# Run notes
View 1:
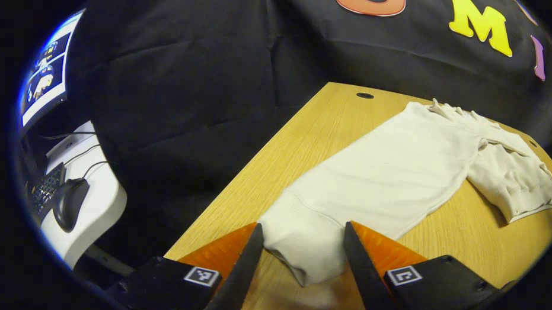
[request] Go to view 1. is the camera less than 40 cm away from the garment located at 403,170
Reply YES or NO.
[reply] YES.
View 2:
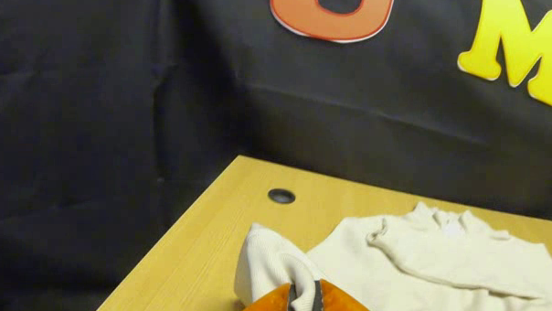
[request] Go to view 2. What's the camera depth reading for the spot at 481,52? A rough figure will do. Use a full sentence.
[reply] The camera is separated from the spot at 481,52 by 47 cm.
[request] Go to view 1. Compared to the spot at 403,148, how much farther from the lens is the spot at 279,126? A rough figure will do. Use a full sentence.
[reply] The depth gap between the spot at 403,148 and the farther spot at 279,126 is 61 cm.
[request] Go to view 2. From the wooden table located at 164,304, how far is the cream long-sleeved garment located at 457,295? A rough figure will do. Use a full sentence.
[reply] Measured point to point, the wooden table located at 164,304 and the cream long-sleeved garment located at 457,295 are 36 cm apart.
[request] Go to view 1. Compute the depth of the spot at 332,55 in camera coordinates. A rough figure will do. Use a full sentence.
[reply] The spot at 332,55 lies at roughly 57 cm from the camera.
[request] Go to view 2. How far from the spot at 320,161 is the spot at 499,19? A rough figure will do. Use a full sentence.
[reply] The direct distance between the spot at 499,19 and the spot at 320,161 works out to 57 cm.
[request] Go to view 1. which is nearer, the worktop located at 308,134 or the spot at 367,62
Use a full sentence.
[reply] Measured from the camera, the closer of the worktop located at 308,134 and the spot at 367,62 is the worktop located at 308,134.
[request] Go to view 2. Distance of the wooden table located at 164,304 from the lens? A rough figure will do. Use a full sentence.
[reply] Measured from the camera, the wooden table located at 164,304 is 26 cm away.
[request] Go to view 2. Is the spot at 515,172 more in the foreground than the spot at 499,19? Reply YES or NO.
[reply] NO.
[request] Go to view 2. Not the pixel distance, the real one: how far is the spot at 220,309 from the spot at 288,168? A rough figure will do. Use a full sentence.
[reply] The Euclidean distance from the spot at 220,309 to the spot at 288,168 measures 41 cm.
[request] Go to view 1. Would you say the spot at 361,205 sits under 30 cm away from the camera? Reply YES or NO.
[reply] YES.
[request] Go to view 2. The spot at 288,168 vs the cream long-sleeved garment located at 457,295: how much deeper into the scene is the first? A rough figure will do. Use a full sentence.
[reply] Behind the cream long-sleeved garment located at 457,295, at a greater camera distance, sits the spot at 288,168, by 35 cm.
